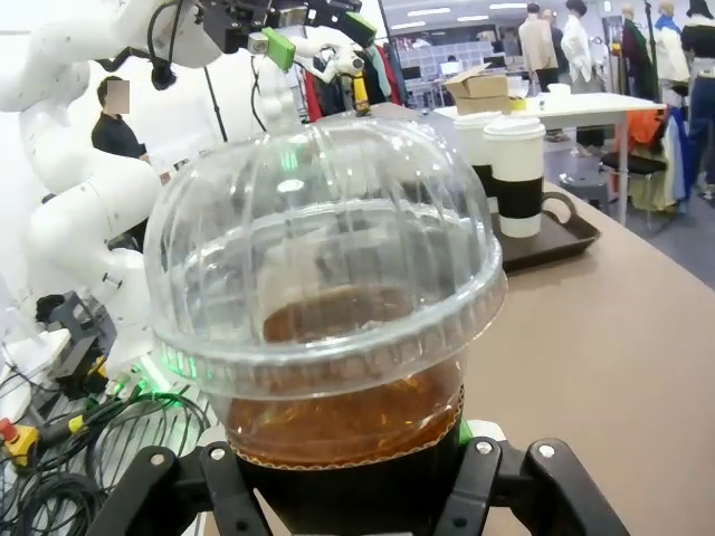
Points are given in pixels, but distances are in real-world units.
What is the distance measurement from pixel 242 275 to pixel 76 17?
632 mm

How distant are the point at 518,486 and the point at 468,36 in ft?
18.19

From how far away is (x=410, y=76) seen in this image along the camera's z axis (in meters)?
4.57

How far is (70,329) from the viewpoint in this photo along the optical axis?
223.7 centimetres

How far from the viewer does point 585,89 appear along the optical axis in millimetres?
3361

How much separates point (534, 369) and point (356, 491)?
1.047 feet

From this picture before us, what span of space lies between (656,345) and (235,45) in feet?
1.56

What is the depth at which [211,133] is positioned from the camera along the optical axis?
225.7 centimetres

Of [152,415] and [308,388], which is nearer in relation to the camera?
[308,388]

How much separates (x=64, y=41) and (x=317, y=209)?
65.1 cm

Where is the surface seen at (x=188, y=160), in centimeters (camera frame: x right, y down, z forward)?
(-97.2, -67.3, 210.6)

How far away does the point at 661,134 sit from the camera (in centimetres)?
207.7

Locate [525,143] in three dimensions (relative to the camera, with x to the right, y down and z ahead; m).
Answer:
(0.223, -0.180, 0.489)

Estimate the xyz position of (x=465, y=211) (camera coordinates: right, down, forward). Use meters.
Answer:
(0.023, -0.014, 0.085)

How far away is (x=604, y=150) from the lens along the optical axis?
3.59 metres

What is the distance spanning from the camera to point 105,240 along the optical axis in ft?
1.80

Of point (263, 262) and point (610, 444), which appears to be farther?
point (610, 444)

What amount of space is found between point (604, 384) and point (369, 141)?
34.4 centimetres

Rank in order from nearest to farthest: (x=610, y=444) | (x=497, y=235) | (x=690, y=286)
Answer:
(x=610, y=444) → (x=690, y=286) → (x=497, y=235)

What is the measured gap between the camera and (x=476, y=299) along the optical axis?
0.267ft

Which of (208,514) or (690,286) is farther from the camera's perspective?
(690,286)

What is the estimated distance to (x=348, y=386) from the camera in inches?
2.93

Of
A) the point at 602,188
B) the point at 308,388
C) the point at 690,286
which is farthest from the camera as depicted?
the point at 602,188
